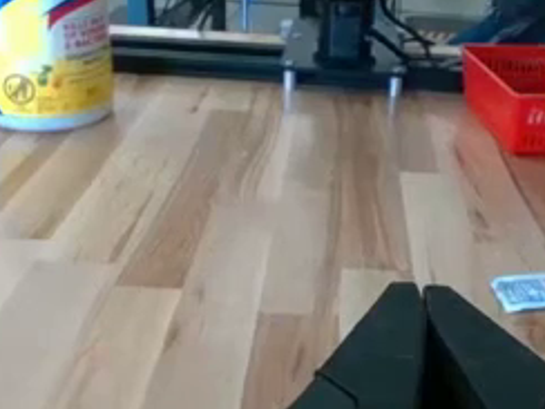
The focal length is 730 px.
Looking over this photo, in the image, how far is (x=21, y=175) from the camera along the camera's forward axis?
545mm

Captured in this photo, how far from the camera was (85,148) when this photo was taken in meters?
0.590

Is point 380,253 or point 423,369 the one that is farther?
point 380,253

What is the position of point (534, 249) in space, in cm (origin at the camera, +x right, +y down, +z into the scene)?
(17.0, 2.9, 45.2)

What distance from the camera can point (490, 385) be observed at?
71 millimetres

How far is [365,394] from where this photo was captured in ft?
0.228

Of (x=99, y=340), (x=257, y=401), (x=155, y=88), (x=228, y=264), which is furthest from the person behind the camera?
(x=155, y=88)

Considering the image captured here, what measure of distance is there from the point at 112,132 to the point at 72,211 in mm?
137

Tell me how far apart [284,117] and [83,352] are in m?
0.342

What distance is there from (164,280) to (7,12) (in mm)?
274

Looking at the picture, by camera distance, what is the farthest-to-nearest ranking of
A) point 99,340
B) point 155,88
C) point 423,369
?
point 155,88 → point 99,340 → point 423,369

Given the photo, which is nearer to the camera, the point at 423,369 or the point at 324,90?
the point at 423,369

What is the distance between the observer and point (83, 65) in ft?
1.993

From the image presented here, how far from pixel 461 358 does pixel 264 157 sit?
1.662ft

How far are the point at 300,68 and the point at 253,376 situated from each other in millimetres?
436

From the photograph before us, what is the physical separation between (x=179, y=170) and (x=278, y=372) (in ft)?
0.793

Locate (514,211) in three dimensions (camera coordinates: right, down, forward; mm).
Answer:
(173, 5, 500)

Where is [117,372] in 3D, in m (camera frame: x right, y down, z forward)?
(-0.072, 0.080, 0.356)

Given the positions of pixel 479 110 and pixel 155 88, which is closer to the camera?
pixel 479 110

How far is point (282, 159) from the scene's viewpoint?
577 mm

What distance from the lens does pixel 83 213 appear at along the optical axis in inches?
19.49

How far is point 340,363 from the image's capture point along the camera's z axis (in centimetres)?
7.7

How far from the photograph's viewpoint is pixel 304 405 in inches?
2.66
